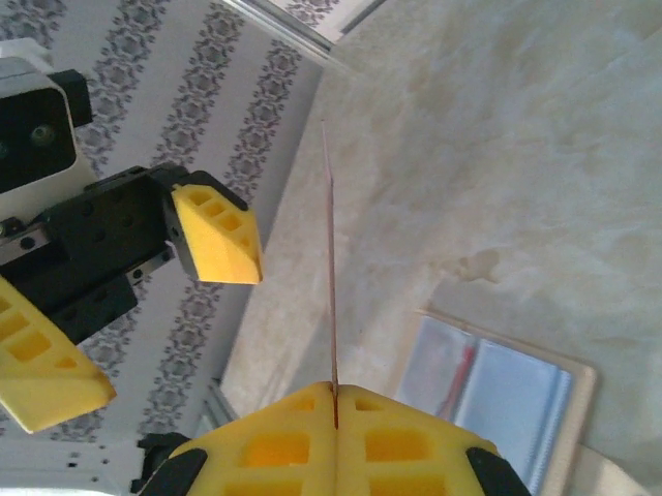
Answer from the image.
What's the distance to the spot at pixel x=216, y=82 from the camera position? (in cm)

approximately 79.6 centimeters

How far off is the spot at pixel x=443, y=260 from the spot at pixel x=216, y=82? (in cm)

approximately 64.3 centimeters

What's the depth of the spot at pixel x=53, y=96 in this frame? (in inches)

approximately 6.2 inches

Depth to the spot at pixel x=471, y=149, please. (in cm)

approximately 37.1 centimeters

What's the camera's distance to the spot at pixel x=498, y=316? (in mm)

approximately 292 millimeters

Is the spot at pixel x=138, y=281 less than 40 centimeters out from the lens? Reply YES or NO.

YES

